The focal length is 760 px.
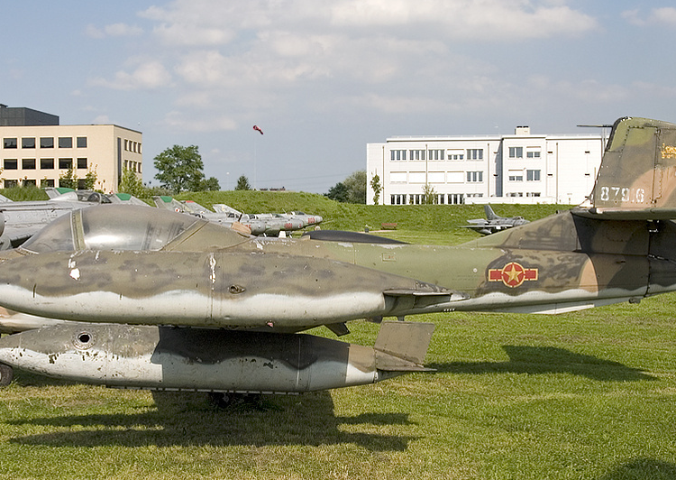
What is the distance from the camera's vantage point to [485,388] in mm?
10136

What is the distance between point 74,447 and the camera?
23.4 ft

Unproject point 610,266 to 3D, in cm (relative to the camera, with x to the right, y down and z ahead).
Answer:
(362, 36, 1020)

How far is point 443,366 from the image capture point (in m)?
11.6

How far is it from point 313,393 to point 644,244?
16.0 feet

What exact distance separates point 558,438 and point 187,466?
382 centimetres

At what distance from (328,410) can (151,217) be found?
119 inches

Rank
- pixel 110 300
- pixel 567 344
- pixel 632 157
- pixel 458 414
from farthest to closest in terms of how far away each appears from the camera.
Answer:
pixel 567 344
pixel 632 157
pixel 458 414
pixel 110 300

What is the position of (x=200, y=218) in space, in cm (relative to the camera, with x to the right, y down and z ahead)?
(-152, -23, 832)

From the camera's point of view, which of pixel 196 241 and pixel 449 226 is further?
pixel 449 226

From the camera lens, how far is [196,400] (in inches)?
359

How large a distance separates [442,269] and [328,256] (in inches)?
59.9

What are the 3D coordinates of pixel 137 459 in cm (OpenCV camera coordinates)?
(-186, 204, 686)

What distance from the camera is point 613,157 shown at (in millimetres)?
10493

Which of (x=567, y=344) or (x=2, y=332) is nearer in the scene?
(x=2, y=332)

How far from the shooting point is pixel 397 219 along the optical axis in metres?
68.8

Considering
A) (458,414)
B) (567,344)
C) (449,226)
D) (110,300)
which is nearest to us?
(110,300)

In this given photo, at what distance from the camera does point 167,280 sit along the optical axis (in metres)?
6.19

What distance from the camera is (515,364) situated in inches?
468

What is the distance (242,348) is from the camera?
704 centimetres

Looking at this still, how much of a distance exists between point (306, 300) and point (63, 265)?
6.67ft

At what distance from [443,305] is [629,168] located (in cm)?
350
